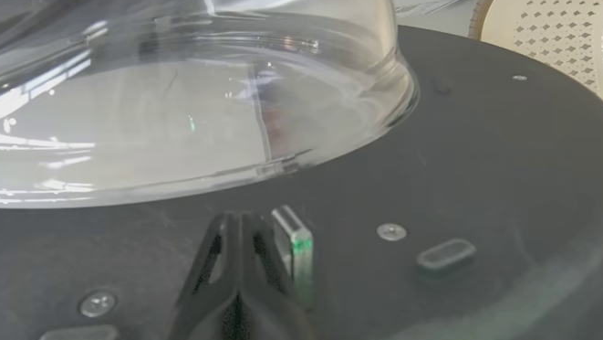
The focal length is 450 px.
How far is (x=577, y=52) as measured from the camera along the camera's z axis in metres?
0.45

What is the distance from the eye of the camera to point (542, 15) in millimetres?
417

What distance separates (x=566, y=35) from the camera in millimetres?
439

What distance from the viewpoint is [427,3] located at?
494mm
